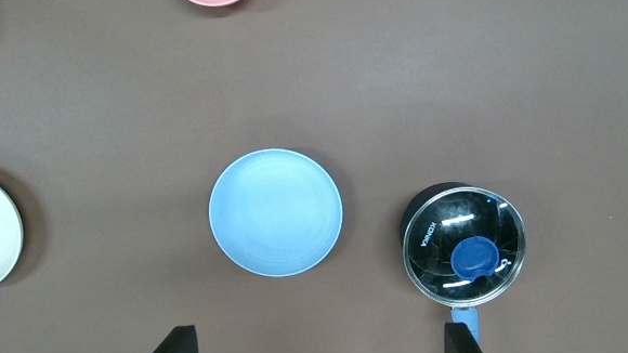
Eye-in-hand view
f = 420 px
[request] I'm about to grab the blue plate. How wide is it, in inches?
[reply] 7.8 in
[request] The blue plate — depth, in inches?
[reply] 25.6 in
